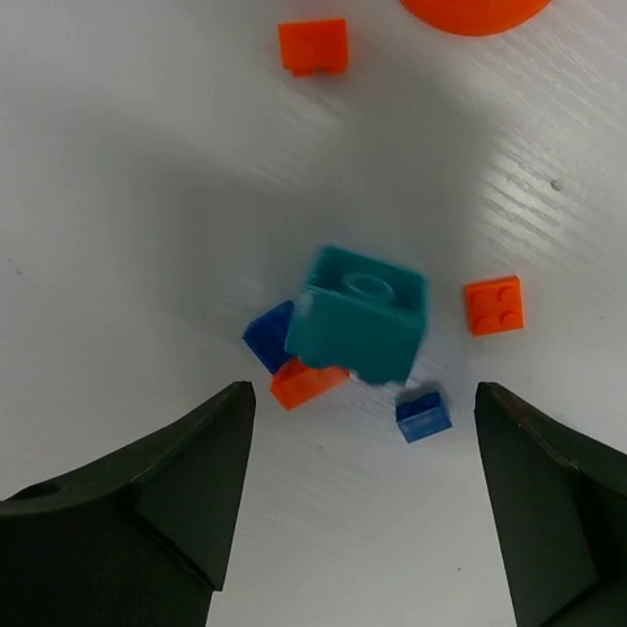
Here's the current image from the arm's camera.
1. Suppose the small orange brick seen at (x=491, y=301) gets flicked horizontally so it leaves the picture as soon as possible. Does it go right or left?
Right
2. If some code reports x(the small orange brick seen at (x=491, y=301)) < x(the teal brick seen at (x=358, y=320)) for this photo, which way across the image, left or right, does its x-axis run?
Left
